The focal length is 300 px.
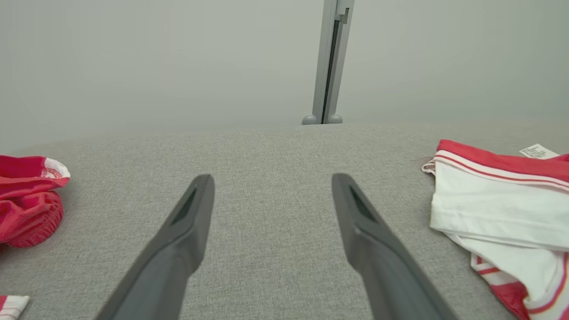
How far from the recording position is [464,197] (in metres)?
0.267

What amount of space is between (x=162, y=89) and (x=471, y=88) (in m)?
0.837

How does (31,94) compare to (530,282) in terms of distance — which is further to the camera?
(31,94)

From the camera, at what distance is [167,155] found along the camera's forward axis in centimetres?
37.0

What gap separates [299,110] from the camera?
0.797 meters

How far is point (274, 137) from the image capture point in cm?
42.3

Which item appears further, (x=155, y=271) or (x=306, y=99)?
(x=306, y=99)

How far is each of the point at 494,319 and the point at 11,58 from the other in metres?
0.901

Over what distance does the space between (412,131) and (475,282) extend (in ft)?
0.895

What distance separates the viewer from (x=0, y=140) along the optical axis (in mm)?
696

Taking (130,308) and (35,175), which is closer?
(130,308)

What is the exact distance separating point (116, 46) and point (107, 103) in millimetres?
139

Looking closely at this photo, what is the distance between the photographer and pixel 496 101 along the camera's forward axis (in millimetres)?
878

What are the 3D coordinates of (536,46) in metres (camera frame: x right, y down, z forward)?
(0.696, -0.314, 0.799)

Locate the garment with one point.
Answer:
(545,221)

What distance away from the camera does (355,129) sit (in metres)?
0.460

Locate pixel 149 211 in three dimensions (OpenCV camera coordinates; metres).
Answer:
(-0.127, 0.048, 0.275)

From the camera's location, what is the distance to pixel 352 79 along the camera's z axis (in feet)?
2.537
